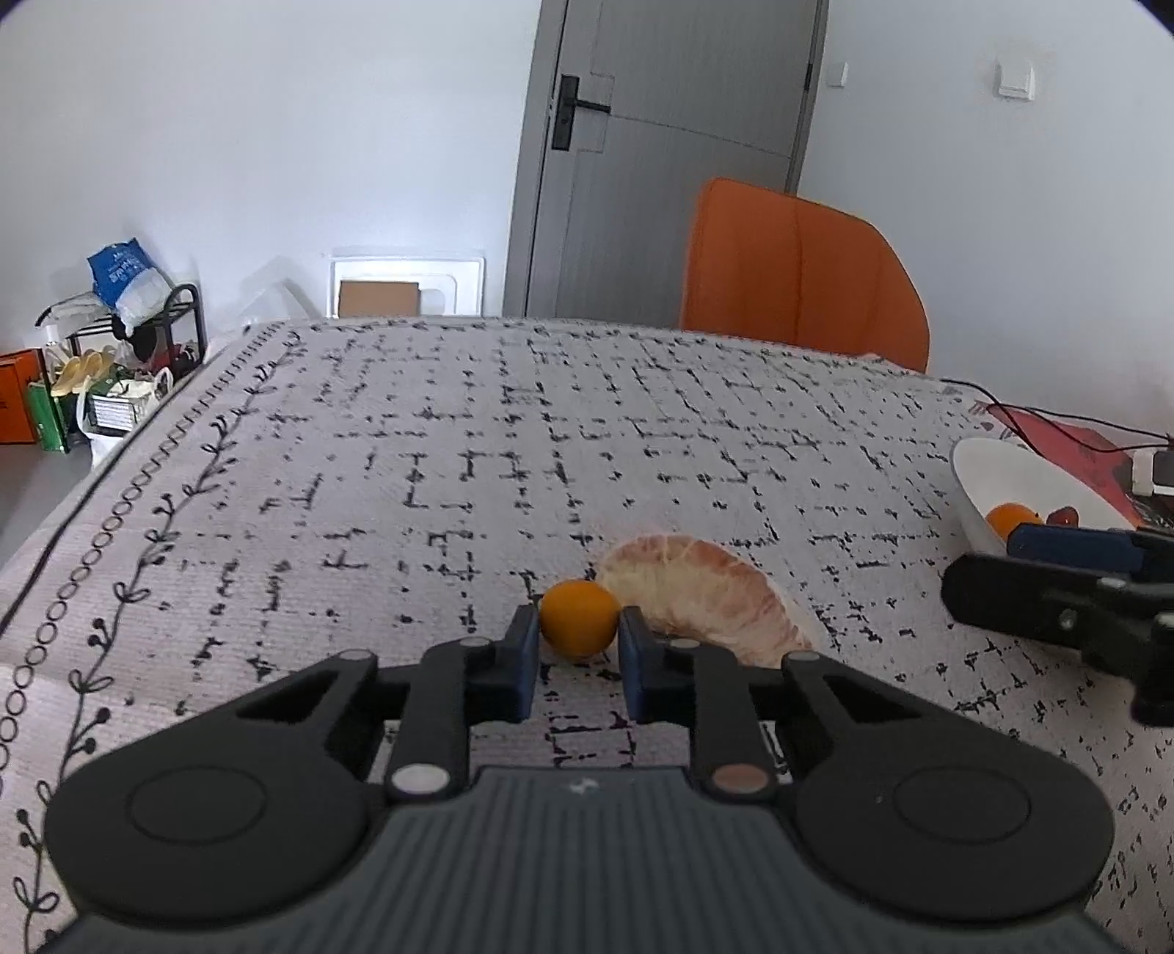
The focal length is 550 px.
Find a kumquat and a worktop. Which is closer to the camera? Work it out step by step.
Kumquat: pixel (578, 617), depth ≈ 14.7 cm
Worktop: pixel (367, 456), depth ≈ 24.0 cm
Comparison: 14.7 < 24.0
Closer: kumquat
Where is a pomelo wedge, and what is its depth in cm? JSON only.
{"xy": [705, 602], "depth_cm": 17.3}
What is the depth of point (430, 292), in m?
1.50
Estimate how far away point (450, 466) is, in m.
0.24
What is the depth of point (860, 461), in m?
0.30
